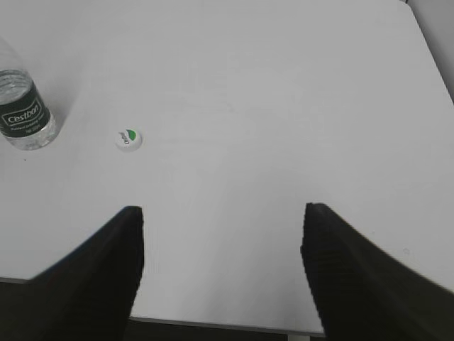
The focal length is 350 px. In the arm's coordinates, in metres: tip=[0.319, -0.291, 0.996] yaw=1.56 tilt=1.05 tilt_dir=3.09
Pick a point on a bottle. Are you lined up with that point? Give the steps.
Bottle: at (27, 122)
Going straight down, the gripper lands at: (207, 338)
Gap right in the image ≈ -0.200 m
Gap up in the image ≈ 0.212 m
Image right, in the arm's axes = (cos(yaw), sin(yaw)) = (cos(1.56), sin(1.56)) = (0.011, 1.000)
Image up, in the arm's axes = (-sin(yaw), cos(yaw)) = (-1.000, 0.011)
Move = gap right × image right + gap up × image up = -0.200 × (0.011, 1.000) + 0.212 × (-1.000, 0.011) = (-0.214, -0.198) m
Target = tip + move = (0.319, -0.291) + (-0.214, -0.198) = (0.105, -0.489) m
Distance to move = √((-0.214)² + (-0.198)²) = 0.292 m
Lined up (within 0.02 m)? 0.292 ≥ 0.02, so no
